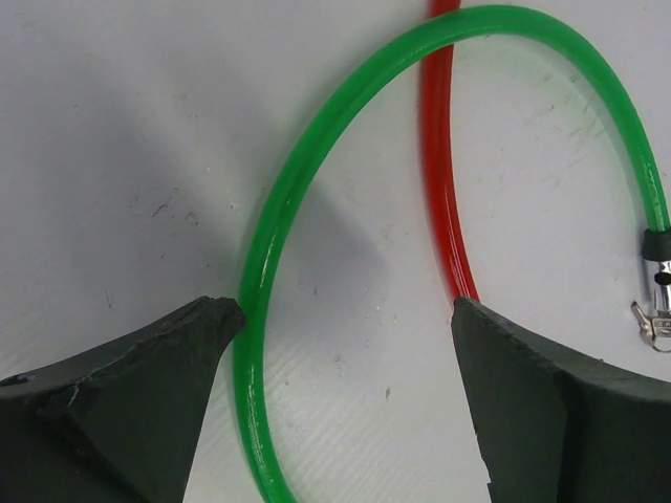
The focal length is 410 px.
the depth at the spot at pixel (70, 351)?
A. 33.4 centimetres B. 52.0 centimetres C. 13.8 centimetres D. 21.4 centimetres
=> C
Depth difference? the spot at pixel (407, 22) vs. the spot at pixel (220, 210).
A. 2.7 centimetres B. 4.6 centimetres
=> A
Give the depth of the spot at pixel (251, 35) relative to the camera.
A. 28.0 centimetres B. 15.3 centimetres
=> B
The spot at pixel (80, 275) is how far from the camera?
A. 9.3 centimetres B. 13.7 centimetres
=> B
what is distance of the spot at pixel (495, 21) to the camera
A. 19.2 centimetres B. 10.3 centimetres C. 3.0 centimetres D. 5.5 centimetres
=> A
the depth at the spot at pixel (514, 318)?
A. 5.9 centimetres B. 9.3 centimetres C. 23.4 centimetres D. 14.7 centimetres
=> C
